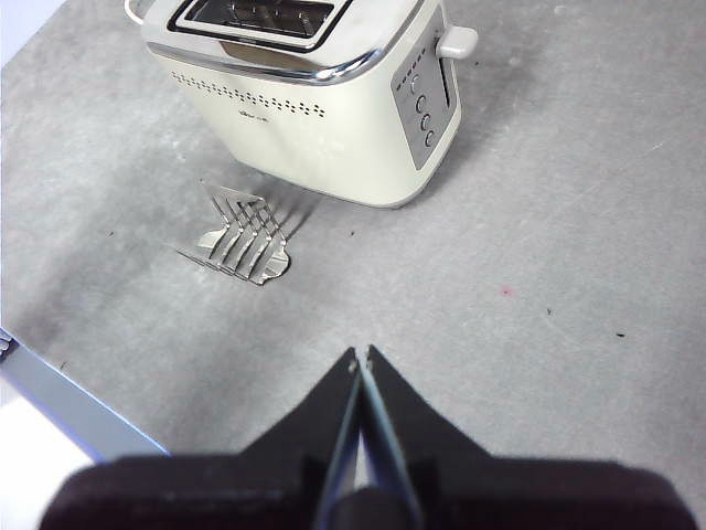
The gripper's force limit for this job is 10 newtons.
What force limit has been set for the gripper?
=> The force limit is set to 10 newtons.
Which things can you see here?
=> I can see a cream toaster with a shiny top, a small metal rack, and the dark gripper fingers.
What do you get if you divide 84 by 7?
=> Dividing 84 by 7 gives 12.
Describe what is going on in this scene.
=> A gripper with two dark fingers is pointing toward a mostly clear grey surface. Beyond it are a small wire-like metal rack and a cream toaster with a shiny metal top. Nothing appears to be held in the gripper.
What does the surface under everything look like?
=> It is a flat grey surface with a few small dark specks and marks on it.
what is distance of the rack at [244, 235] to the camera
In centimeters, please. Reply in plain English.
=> The camera is 52.6 cm from the rack at [244, 235].
